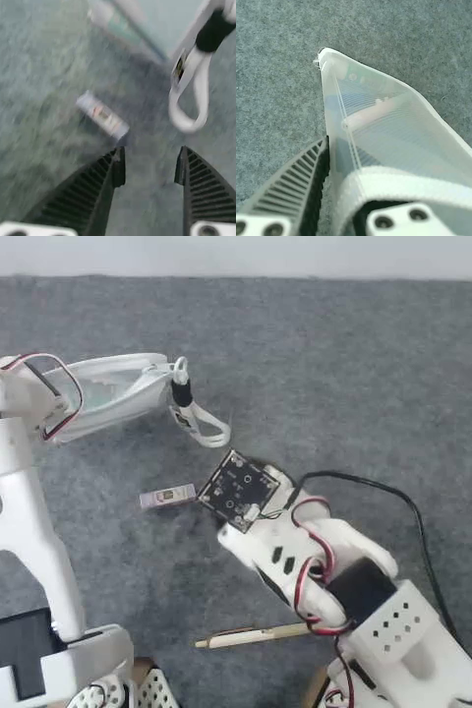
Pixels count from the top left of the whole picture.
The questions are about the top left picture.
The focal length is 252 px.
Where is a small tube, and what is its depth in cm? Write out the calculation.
Pixel: (102, 115)
Edge pixels: (80, 96), (124, 135)
Size in pixels = √((124 − 80)² + (135 − 96)²) = 59 px
True size ≈ 6.5 cm
Depth = focal length × true size ÷ size in pixels = 252 × 6.5 ÷ 59 = 27.8 cm
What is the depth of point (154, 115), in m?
0.30
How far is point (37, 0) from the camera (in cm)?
33.1
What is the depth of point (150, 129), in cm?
28.5
